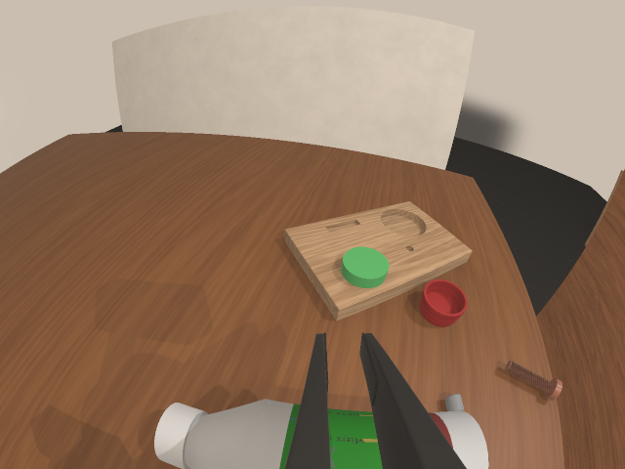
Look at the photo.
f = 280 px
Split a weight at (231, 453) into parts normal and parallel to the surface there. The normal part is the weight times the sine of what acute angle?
59°
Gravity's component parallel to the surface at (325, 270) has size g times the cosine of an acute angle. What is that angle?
90°
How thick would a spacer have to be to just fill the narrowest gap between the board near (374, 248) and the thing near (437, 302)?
1.0 cm
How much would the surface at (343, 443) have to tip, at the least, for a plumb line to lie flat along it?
74°
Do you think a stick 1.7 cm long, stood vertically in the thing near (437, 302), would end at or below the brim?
Nope
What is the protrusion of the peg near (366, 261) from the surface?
1.0 cm
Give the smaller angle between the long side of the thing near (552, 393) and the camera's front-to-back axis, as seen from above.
53°
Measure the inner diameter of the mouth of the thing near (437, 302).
3.2 cm
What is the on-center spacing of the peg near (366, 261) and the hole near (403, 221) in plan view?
8.7 cm
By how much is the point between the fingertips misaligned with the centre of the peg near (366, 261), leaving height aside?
9.9 cm
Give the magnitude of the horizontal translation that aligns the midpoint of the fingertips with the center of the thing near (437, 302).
11.2 cm
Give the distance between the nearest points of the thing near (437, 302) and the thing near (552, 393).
5.0 cm
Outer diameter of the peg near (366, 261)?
3.4 cm
